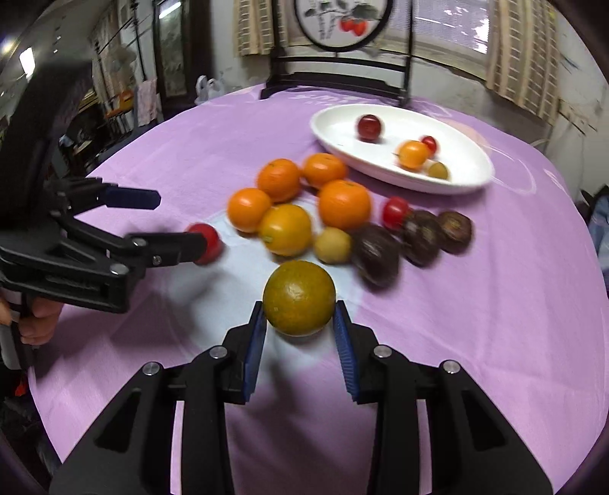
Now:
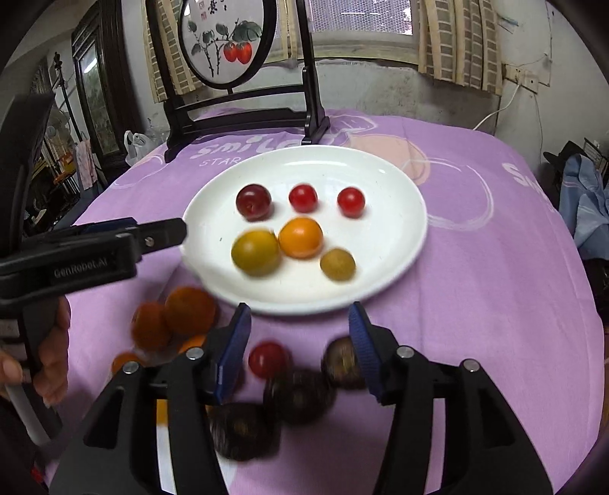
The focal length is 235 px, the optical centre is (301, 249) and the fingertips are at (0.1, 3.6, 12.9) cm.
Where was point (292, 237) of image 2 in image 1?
[406, 151]
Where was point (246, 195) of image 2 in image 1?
[368, 119]
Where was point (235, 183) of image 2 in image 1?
[348, 117]
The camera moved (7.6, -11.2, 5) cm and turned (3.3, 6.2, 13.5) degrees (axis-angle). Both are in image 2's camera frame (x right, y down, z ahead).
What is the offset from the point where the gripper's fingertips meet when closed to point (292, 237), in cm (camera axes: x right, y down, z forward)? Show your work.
Match in image 1: (406, 151)
Lens distortion: too large to triangulate
Depth ~ 19.3 cm
Right of the camera = (x - centre x) * depth / focal length = (292 - 301) * 19.3 / 235 = -0.7 cm
Down from the camera = (y - centre y) * depth / focal length = (237 - 249) * 19.3 / 235 = -1.0 cm
Offset = (right, down, depth) - fingertips = (-0.7, -1.0, 19.3) - (0.1, 3.6, 12.9) = (-0.8, -4.6, 6.4) cm
Is that point where the fingertips would close? no
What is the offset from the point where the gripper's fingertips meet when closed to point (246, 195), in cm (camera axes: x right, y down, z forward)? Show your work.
Match in image 1: (368, 119)
Lens distortion: too large to triangulate
Depth ~ 23.5 cm
Right of the camera ~ -5.7 cm
Down from the camera ~ -5.6 cm
Offset = (right, down, depth) - fingertips = (-5.7, -5.6, 23.5) - (0.1, 3.6, 12.9) = (-5.8, -9.2, 10.6) cm
Is that point where the fingertips would close? no
